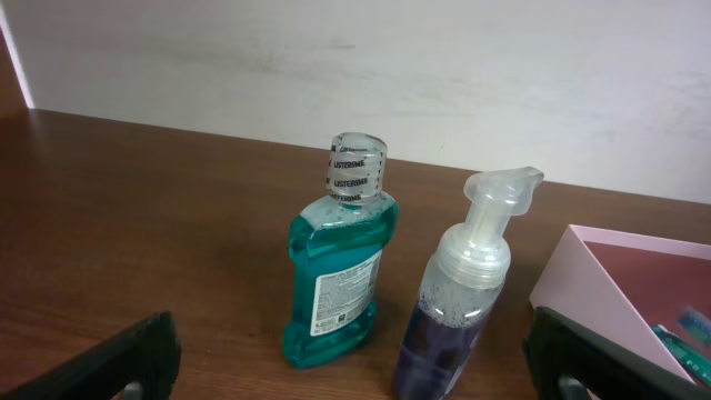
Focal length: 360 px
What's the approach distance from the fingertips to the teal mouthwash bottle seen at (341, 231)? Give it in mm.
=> About 105 millimeters, forward only.
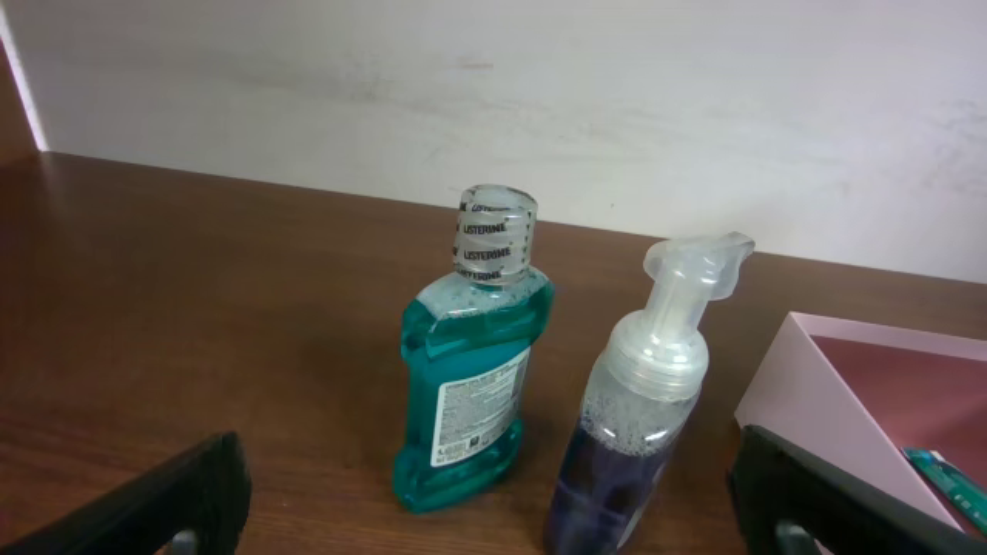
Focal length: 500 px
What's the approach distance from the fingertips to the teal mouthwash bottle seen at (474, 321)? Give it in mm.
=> About 105 millimeters, forward only.
